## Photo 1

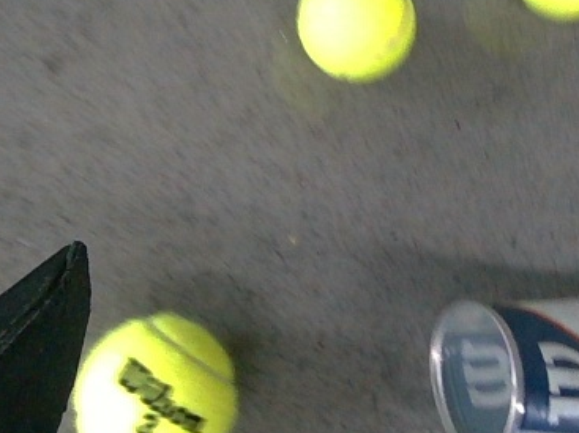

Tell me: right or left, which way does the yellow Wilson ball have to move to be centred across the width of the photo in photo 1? Right
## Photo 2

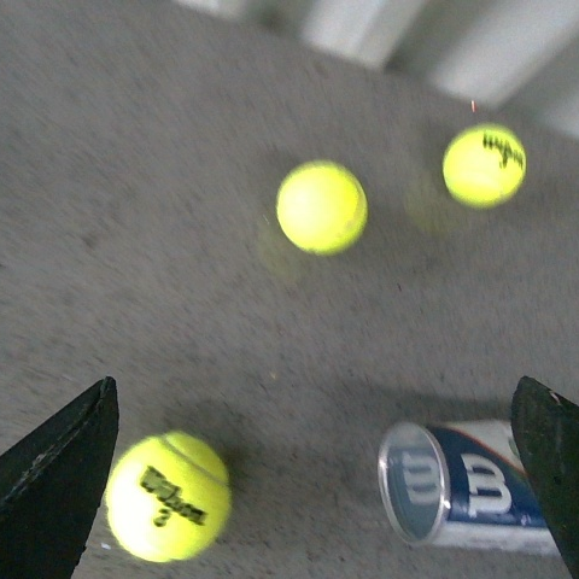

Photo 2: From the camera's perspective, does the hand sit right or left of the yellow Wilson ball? Right
